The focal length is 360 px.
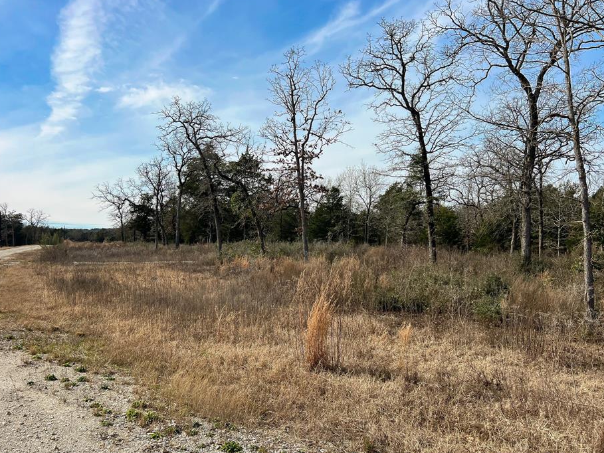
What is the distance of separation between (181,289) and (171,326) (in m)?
3.72

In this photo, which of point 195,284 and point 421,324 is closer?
point 421,324

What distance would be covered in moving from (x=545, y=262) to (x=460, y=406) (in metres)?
12.7

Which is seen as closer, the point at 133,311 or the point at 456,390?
the point at 456,390

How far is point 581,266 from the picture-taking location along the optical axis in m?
11.2

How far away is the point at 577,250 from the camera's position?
15.6 metres

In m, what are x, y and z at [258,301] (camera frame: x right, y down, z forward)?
(-1.10, 1.89, 8.85)

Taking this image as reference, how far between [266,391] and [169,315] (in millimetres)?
4419

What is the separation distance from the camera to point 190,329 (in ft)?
22.5

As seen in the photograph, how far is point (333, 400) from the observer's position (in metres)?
3.90

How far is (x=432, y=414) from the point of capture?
11.7 feet

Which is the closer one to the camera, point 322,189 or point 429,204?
point 429,204

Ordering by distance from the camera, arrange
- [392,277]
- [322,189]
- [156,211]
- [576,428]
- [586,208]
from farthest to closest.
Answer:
[156,211] → [322,189] → [392,277] → [586,208] → [576,428]

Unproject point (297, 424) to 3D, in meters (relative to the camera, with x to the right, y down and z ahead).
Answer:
(-0.05, 1.92, 3.43)

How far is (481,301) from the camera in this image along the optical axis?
7575mm

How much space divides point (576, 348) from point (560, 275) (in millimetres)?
6979

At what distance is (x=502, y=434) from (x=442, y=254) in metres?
14.7

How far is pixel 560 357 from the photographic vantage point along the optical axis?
5.35m

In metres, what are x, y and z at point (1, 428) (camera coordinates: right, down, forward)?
(-2.72, 1.83, 3.18)

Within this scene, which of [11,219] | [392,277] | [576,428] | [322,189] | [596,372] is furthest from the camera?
[11,219]

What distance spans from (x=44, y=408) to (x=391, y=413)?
3.53 m

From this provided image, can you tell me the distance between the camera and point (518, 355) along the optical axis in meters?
5.45

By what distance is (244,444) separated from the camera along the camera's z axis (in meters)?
3.08
